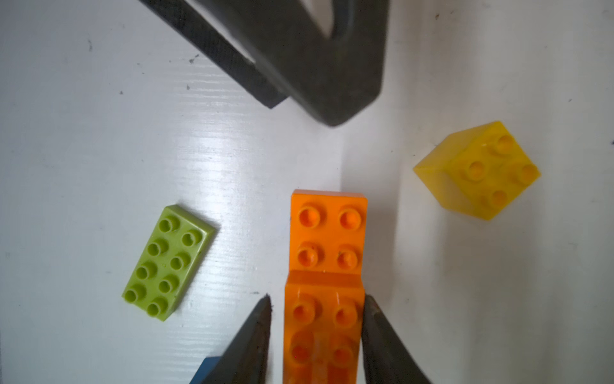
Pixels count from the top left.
the yellow cube near (478, 169) lateral side vs the fingertips: Right
sensor-to-yellow cube near (478, 169) distance: 98 millimeters
vertical end effector jog to the yellow cube near (478, 169) in wrist frame: Up by 52 millimeters
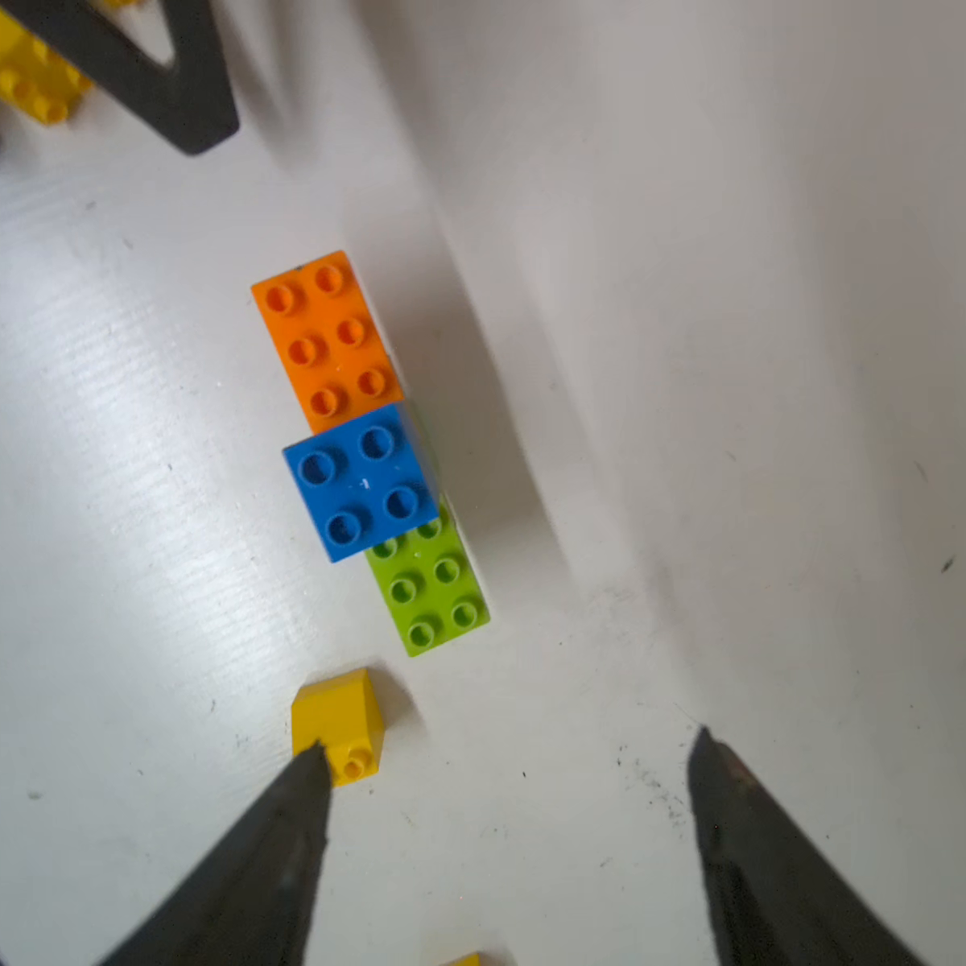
the blue brick lateral side vs the fingertips: Left
sensor-to-blue brick distance: 146 millimeters
vertical end effector jog to the blue brick in wrist frame: Up by 22 millimeters
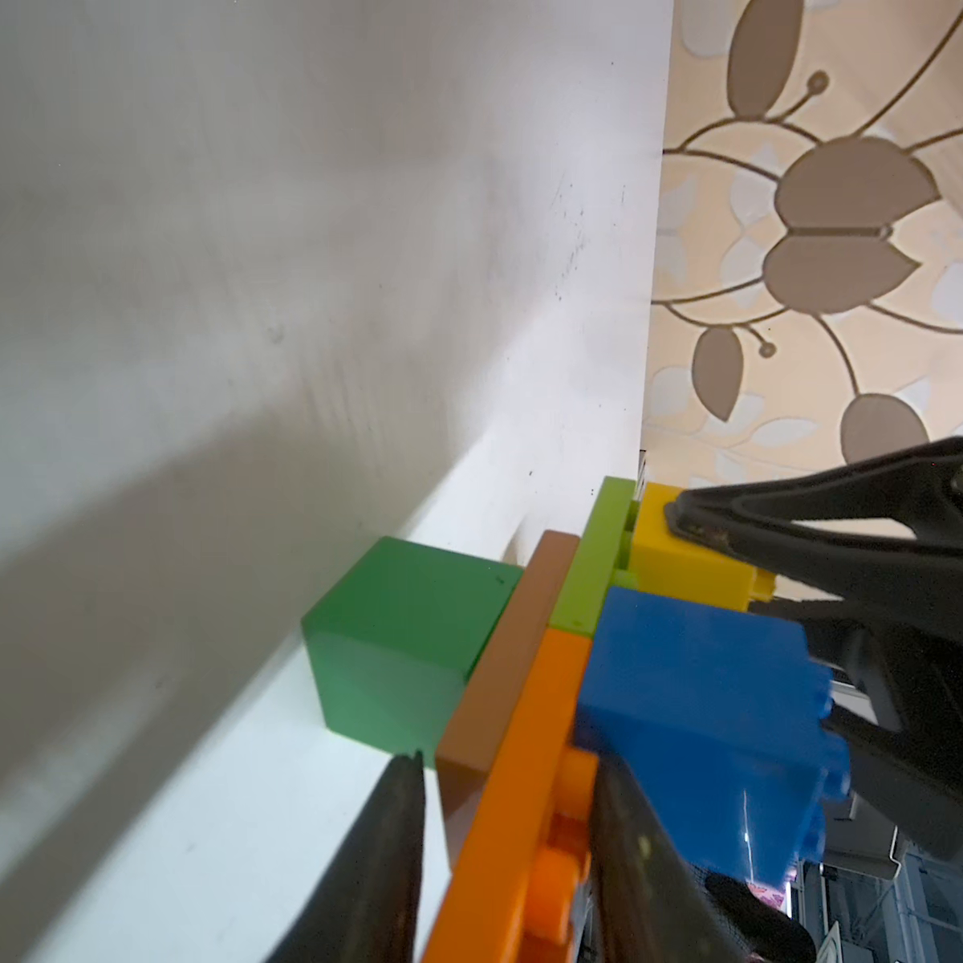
the green cube lateral side vs the fingertips: Left
sensor-to-blue brick distance: 90 millimeters
vertical end effector jog to the blue brick in wrist frame: Up by 15 millimeters
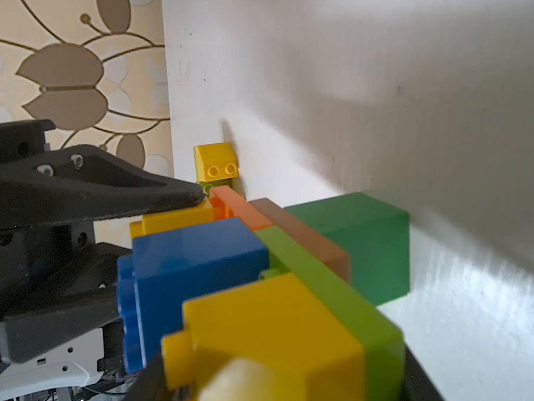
the dark green brick near (361, 241) lateral side vs the fingertips: Right
sensor-to-dark green brick near (361, 241) distance: 126 millimeters
vertical end effector jog to the lime brick near (334, 290) in wrist frame: Up by 24 millimeters
